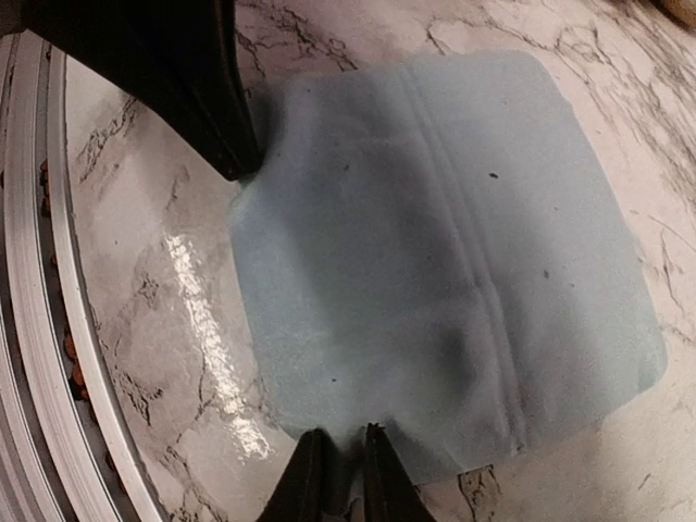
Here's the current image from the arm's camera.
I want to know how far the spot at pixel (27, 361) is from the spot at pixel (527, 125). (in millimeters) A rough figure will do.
206 millimetres
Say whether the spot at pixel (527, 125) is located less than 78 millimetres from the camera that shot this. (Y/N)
N
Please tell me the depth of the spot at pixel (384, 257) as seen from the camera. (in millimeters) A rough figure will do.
108 millimetres
